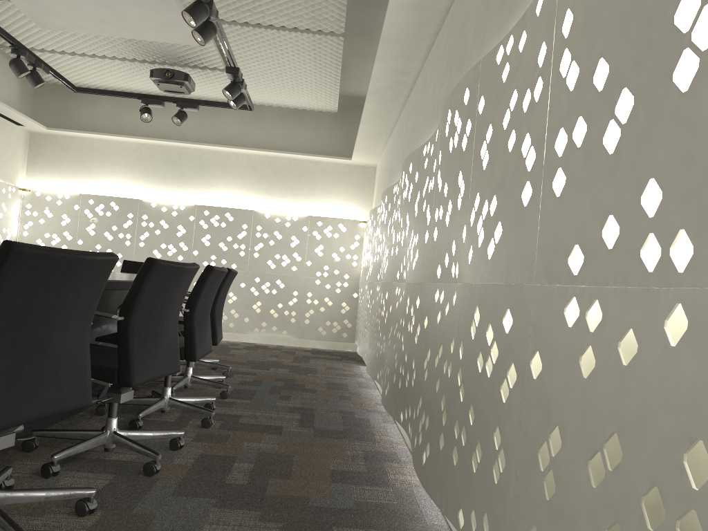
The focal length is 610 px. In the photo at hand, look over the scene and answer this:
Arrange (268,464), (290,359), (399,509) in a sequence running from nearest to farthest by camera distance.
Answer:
(399,509) → (268,464) → (290,359)

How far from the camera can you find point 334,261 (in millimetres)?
6513

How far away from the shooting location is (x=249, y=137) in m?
6.63

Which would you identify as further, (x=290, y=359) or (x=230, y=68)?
(x=290, y=359)

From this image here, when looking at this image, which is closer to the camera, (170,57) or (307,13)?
(307,13)

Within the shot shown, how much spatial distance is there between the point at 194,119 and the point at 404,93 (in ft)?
10.8

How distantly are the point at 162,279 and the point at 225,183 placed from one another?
4583 millimetres

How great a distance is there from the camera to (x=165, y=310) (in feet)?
7.44

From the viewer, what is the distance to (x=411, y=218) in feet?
9.73

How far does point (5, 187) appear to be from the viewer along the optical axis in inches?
238

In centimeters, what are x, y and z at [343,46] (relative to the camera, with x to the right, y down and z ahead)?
(-8, -181, 506)

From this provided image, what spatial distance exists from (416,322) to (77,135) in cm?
531

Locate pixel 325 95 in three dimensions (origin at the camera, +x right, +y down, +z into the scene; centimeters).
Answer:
(-27, -162, 585)

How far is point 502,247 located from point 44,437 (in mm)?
2072

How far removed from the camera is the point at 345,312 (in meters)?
6.49

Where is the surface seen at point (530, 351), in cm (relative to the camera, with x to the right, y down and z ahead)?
(33, 16, 114)

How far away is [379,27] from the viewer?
15.1ft

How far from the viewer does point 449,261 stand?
80.8 inches

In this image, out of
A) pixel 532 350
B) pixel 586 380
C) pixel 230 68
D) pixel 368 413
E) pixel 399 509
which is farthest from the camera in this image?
pixel 230 68

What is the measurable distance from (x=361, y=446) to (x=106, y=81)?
488 centimetres

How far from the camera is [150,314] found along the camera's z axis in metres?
2.18

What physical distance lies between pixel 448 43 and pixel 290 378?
2.65 metres

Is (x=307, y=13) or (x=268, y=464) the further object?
(x=307, y=13)
